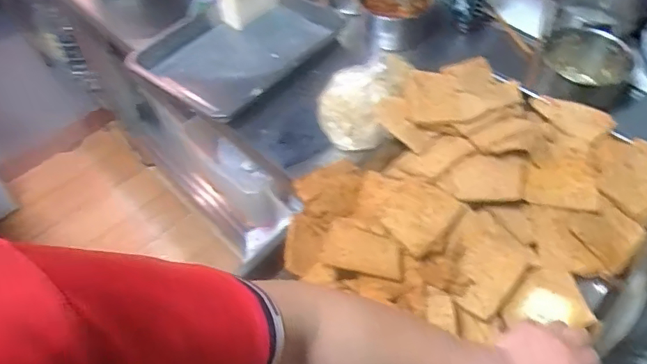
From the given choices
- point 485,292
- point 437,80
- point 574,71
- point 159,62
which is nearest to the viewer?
point 485,292

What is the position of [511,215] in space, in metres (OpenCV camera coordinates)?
(0.267, 0.047, 0.756)

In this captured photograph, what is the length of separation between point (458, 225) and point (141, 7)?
100.3 cm

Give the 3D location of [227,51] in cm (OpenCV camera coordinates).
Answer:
(-21.9, -29.7, 122.4)

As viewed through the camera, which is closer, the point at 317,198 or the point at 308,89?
the point at 317,198

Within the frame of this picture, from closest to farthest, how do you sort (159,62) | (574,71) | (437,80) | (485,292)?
(485,292), (437,80), (574,71), (159,62)

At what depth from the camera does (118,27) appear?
1.310 metres

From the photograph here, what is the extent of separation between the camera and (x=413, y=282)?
2.210ft

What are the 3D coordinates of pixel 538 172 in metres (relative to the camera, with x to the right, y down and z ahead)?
(0.312, -0.013, 0.775)

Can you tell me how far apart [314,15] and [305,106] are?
28.8cm

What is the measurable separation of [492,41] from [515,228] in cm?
54.3

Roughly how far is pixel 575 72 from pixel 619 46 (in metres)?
0.090

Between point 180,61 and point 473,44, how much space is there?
2.122 ft

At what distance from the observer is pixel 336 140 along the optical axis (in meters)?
0.957

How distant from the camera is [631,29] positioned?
1.061m

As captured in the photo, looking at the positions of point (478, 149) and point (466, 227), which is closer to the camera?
point (466, 227)

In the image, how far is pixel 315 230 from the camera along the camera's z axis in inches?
28.65

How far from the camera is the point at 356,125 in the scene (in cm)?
93.2

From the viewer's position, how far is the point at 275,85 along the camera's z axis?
1.115 metres

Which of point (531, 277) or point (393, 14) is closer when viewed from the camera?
point (531, 277)

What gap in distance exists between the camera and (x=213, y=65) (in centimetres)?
119.8

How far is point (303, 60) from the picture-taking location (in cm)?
112.2

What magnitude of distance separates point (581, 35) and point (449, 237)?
0.561 meters
